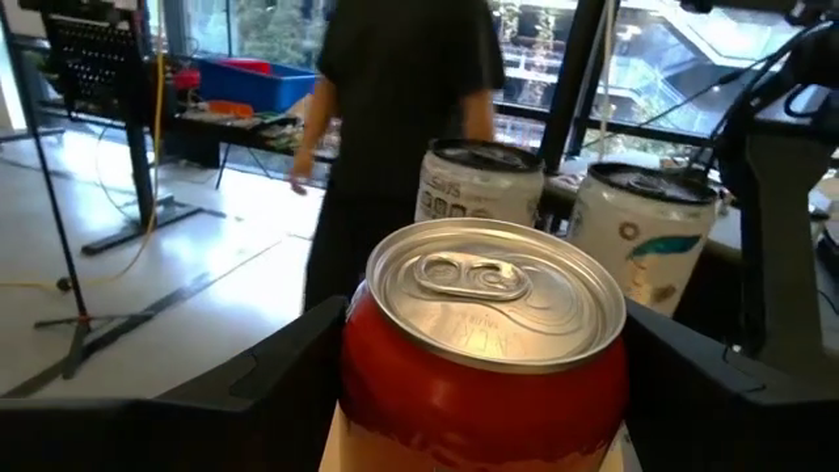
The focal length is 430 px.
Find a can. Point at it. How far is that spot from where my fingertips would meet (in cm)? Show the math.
Where the fingertips would meet: at (462, 314), depth ≈ 11.0 cm
Can: at (485, 361), depth ≈ 7.1 cm
Ahead = object depth - fingertip depth = 7.1 - 11.0 = -3.9 cm
Right of the fingertips ≈ 0.0 cm
Down from the fingertips ≈ 0.1 cm
Straight-line distance = √(ahead² + right² + down²) = √((-3.9)² + 0.0² + 0.1²) = 3.9 cm
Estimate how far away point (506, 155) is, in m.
0.197
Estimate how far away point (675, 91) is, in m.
2.909
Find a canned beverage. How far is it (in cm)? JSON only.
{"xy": [645, 210], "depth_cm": 17.1}
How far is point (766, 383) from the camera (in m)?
0.062
